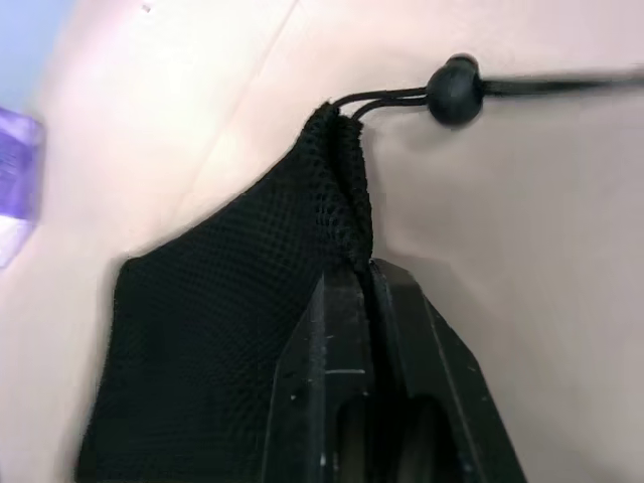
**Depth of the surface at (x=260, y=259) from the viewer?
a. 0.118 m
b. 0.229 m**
a

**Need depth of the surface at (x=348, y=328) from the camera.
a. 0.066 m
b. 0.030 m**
a

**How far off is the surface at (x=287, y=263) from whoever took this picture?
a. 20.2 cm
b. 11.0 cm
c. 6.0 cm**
b

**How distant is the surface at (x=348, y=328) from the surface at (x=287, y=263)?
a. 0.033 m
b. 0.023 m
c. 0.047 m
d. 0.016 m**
c

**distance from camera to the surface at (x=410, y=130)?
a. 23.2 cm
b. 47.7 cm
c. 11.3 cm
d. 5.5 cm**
c

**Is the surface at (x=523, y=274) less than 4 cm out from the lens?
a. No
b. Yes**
a

